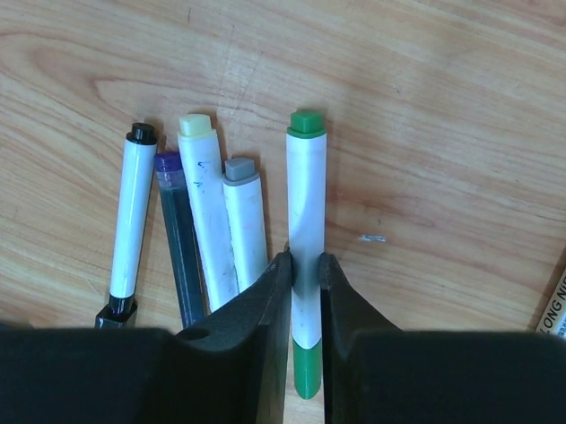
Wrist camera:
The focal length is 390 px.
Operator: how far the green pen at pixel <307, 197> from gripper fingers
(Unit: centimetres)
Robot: ~3.1 cm.
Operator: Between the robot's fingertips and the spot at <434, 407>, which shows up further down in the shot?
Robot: The spot at <434, 407>.
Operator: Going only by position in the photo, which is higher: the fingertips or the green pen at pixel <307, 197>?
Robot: The green pen at pixel <307, 197>.
